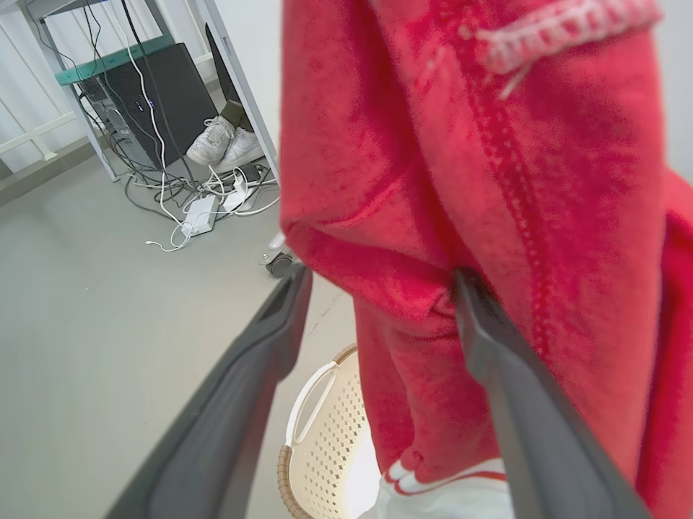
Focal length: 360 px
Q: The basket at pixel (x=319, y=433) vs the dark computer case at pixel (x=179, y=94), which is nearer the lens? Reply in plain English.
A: Between the basket at pixel (x=319, y=433) and the dark computer case at pixel (x=179, y=94), the one closer to the camera is the basket.
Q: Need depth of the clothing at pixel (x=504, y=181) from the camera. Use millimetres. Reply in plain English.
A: The clothing at pixel (x=504, y=181) lies at roughly 80 mm from the camera.
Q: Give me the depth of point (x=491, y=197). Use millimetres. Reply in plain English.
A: The camera is separated from point (x=491, y=197) by 82 mm.
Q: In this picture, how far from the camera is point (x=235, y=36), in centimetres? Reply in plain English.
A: Point (x=235, y=36) is at a depth of 71.0 cm.
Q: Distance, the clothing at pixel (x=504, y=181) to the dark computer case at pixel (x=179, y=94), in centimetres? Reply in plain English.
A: The distance from the clothing at pixel (x=504, y=181) to the dark computer case at pixel (x=179, y=94) is 194.6 cm.
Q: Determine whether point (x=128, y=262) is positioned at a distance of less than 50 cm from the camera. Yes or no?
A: no
